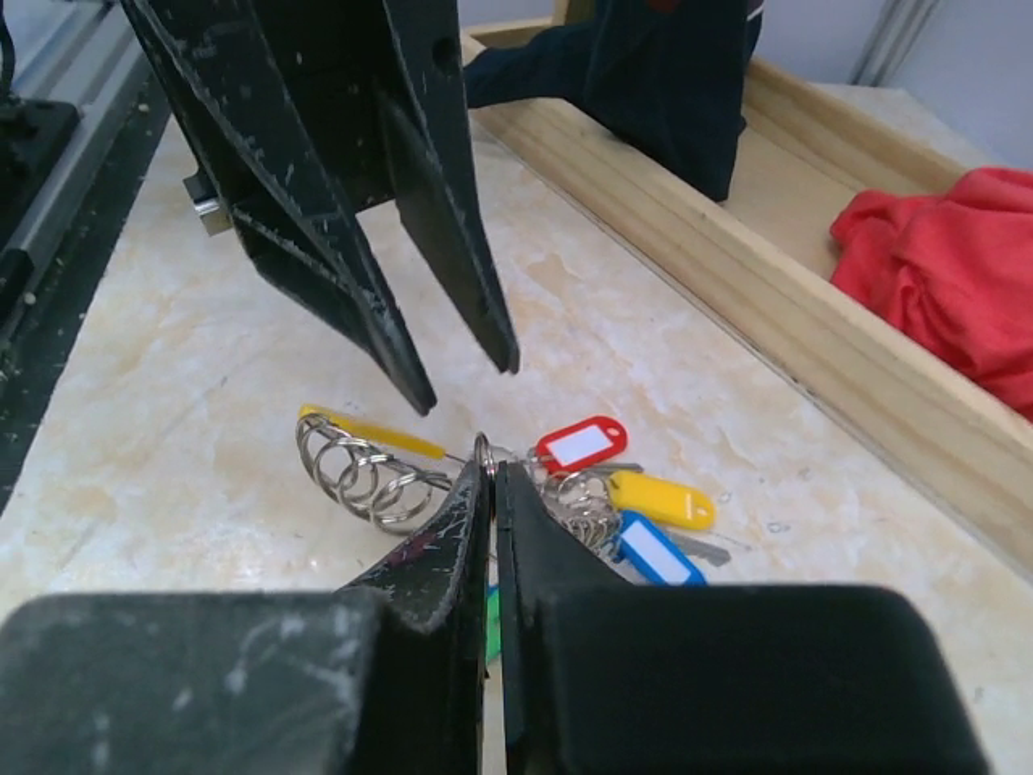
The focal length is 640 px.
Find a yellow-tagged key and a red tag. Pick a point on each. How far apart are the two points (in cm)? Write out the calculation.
Yellow-tagged key: pixel (672, 504), depth ≈ 26.8 cm
Red tag: pixel (598, 439), depth ≈ 27.4 cm
Offset in the image plane ≈ 4.1 cm
Depth offset = 27.4 − 26.8 = 0.6 cm
Distance = √(offset in the image plane² + depth offset²) = √(4.1² + 0.6²) = 4.1 cm
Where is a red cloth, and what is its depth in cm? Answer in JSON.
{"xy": [941, 265], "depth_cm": 31.1}
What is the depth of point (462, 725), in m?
0.061
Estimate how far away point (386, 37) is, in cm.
14.8
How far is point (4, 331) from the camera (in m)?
0.308
